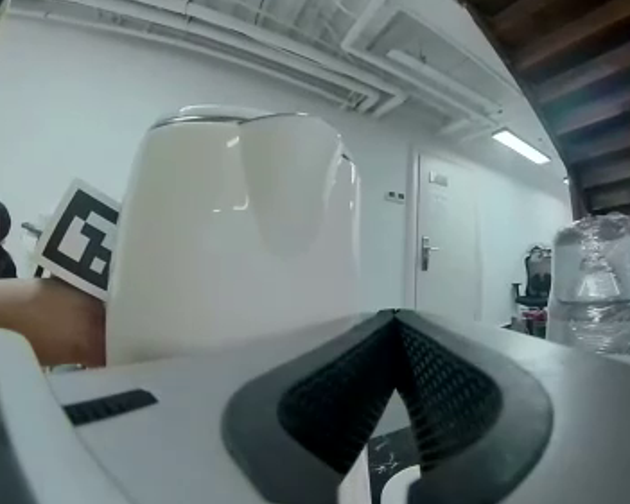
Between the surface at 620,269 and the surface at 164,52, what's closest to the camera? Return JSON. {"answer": "surface at 620,269"}
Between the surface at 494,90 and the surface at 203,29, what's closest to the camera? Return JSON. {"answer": "surface at 203,29"}
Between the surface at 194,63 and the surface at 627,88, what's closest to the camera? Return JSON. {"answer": "surface at 627,88"}
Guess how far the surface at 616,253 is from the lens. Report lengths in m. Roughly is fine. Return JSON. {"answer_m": 0.8}
